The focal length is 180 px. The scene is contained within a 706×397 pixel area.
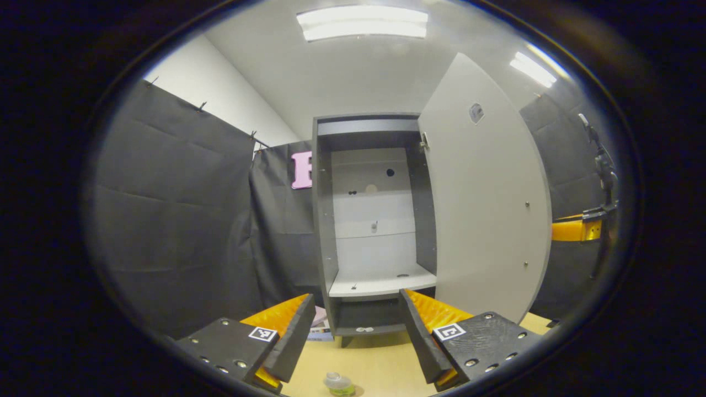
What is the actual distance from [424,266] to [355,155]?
1.994 ft

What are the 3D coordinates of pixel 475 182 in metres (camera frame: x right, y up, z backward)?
(0.268, 0.046, -0.314)

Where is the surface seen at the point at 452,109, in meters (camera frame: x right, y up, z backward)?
(0.260, 0.271, -0.348)

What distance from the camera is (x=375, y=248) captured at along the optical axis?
2.370ft

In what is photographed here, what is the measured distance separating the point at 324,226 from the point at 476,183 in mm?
457

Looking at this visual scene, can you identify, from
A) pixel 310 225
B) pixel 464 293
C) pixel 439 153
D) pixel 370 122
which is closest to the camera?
pixel 464 293

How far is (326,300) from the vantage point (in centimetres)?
45.2

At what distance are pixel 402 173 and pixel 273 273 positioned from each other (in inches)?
41.27

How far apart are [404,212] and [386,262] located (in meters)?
0.26

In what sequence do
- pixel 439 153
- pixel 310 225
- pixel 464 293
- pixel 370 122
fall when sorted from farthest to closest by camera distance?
pixel 310 225, pixel 370 122, pixel 439 153, pixel 464 293

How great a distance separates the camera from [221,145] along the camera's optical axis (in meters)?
0.91

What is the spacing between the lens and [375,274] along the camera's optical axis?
643mm

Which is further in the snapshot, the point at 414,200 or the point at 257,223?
the point at 257,223

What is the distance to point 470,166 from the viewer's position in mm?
327

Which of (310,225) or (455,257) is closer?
(455,257)

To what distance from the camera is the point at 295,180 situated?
1134 millimetres

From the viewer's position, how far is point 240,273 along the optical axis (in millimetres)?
843

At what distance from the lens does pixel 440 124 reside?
0.42 metres

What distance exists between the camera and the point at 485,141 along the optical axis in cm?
26.3

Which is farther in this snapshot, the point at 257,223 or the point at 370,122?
the point at 257,223

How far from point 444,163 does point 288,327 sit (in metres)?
0.51

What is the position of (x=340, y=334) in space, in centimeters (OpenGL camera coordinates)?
(-4.3, -51.9, -43.5)

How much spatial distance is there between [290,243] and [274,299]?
519 mm
